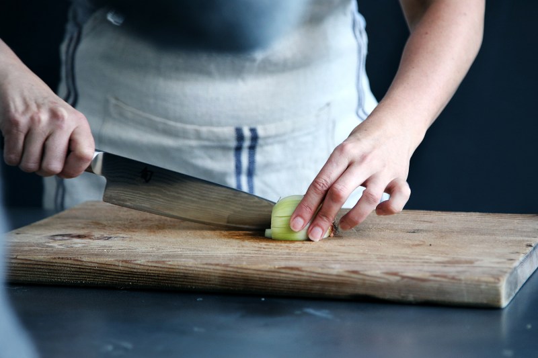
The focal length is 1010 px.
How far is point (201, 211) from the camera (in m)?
1.070
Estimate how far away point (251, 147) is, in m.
1.234
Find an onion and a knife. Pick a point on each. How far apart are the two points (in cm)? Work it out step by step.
Onion: pixel (284, 221), depth ≈ 100.8 cm
Knife: pixel (179, 194), depth ≈ 107.1 cm
Offset across the image ≈ 11.4 cm
Depth offset = 107.1 - 100.8 = 6.3 cm
Total distance = √(offset across the image² + depth offset²) = √(11.4² + 6.3²) = 13.0 cm
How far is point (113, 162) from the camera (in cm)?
105.3
